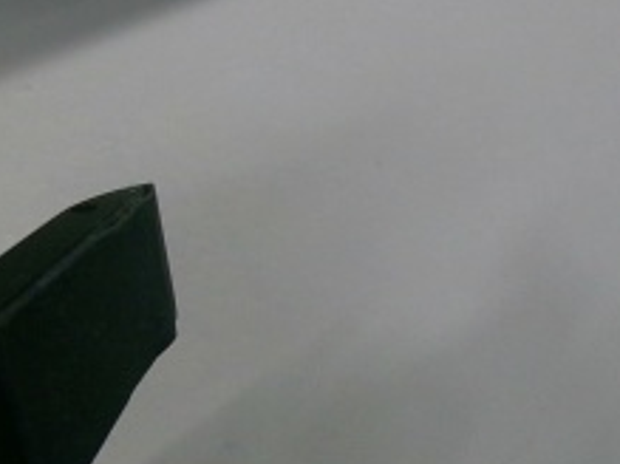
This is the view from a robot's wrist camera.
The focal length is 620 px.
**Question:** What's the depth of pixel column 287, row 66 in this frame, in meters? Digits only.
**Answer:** 0.187

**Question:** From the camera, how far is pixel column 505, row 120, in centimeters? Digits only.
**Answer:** 17.3

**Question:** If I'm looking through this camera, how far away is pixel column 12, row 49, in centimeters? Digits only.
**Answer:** 19.2

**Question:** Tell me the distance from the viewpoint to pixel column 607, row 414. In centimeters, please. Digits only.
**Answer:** 12.5

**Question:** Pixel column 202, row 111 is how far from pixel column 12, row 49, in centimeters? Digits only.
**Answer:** 6.1

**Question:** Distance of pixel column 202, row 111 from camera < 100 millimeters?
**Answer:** No

